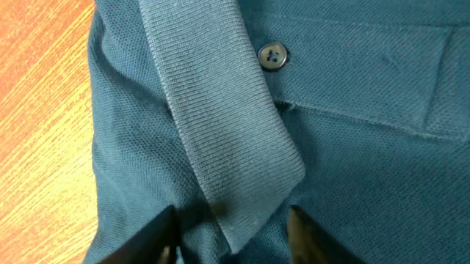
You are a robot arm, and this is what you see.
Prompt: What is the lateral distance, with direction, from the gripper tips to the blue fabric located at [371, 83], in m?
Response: 0.050 metres to the right.

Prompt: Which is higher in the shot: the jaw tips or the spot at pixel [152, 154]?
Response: The spot at pixel [152, 154].

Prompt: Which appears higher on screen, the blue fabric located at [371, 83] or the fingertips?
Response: The blue fabric located at [371, 83].

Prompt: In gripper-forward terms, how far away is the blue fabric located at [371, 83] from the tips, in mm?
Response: 13 millimetres.

